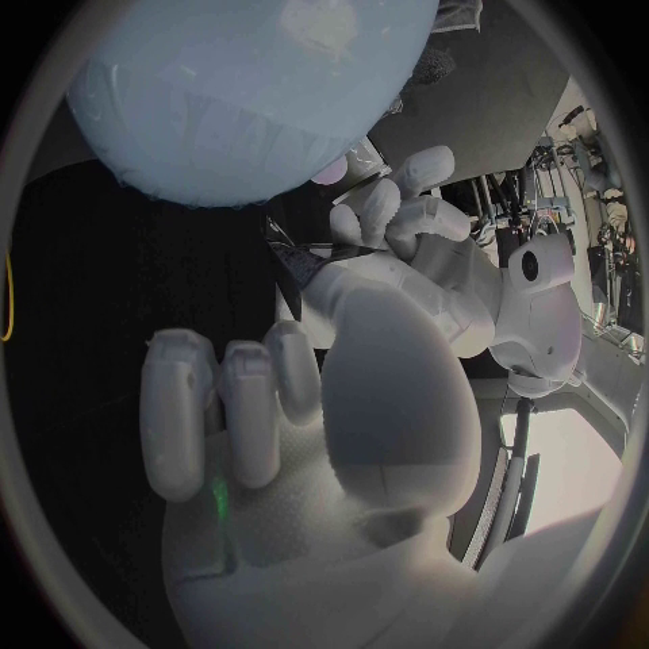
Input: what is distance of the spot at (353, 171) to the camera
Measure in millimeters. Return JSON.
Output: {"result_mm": 332}
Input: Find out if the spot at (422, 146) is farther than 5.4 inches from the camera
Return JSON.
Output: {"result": true}
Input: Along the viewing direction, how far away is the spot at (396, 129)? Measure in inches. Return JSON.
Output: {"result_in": 9}
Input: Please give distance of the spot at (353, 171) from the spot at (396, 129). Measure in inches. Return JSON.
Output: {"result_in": 5}
